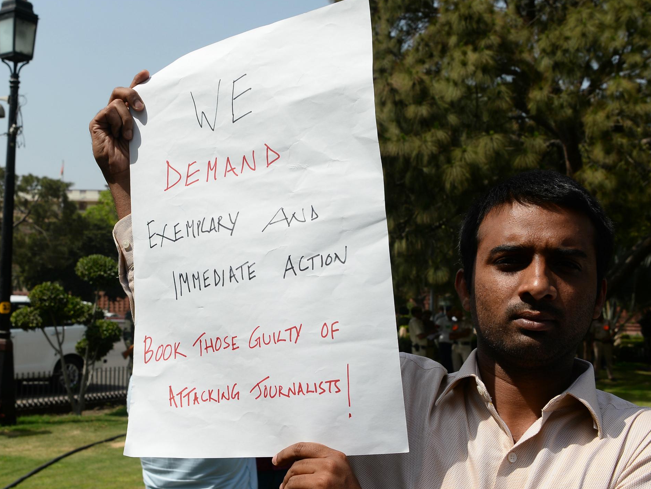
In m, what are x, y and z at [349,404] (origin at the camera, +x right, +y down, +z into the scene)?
(0.05, 0.34, 1.41)

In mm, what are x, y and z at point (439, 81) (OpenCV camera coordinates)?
(1870, -2677, 10931)

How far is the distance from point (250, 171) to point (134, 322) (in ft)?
1.62

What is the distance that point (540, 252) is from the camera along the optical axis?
151cm

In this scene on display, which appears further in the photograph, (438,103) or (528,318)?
(438,103)

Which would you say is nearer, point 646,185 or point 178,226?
point 178,226

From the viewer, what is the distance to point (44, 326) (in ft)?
32.9

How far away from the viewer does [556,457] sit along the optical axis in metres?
1.48

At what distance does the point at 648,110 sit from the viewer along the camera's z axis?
32.0ft

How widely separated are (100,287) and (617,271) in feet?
30.9

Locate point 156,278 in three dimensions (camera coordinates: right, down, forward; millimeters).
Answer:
(-422, 84, 1650)

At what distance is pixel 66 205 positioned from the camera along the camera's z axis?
132 ft

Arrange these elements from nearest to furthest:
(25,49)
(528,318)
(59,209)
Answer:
1. (528,318)
2. (25,49)
3. (59,209)

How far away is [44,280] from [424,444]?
138ft

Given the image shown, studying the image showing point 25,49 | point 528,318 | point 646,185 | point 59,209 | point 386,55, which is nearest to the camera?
point 528,318

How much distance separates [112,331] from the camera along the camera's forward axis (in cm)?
1050

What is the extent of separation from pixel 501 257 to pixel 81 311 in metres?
9.82

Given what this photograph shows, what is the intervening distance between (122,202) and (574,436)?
131 cm

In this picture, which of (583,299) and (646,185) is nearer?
(583,299)

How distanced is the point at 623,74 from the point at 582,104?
2.52 ft

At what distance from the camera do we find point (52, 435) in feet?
27.2

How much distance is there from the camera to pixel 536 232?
60.2 inches

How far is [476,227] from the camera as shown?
1698mm
